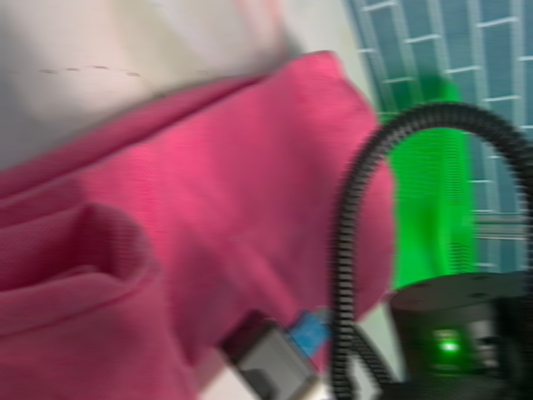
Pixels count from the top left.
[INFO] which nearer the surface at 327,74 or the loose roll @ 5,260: The loose roll @ 5,260
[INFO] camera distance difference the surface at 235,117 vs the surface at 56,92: 9.5 centimeters
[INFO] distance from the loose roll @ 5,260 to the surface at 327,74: 29.6 centimeters
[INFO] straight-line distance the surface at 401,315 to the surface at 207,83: 17.6 centimeters
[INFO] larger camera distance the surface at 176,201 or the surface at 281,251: The surface at 281,251
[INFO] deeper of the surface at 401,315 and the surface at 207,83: The surface at 207,83
